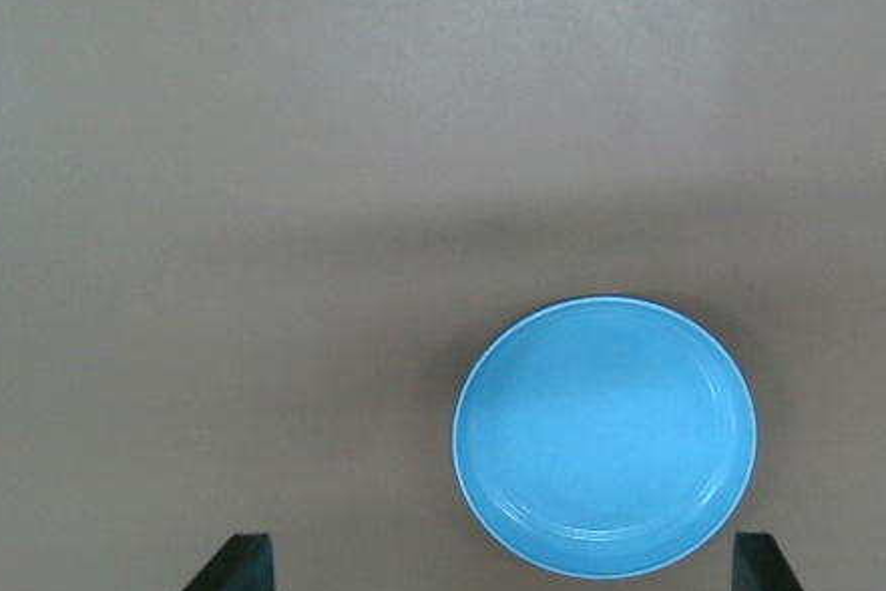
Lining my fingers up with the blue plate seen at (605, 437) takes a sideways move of 4.4 centimetres to the right.
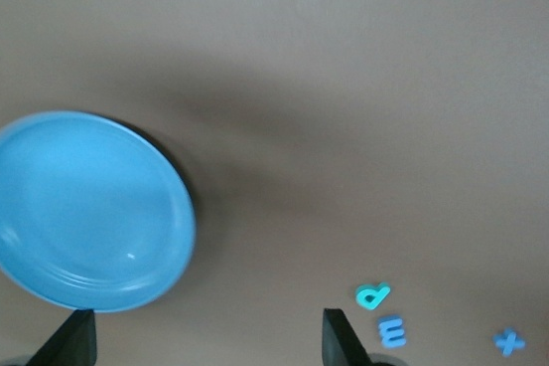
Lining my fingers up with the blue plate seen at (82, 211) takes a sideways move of 13.4 centimetres to the left.
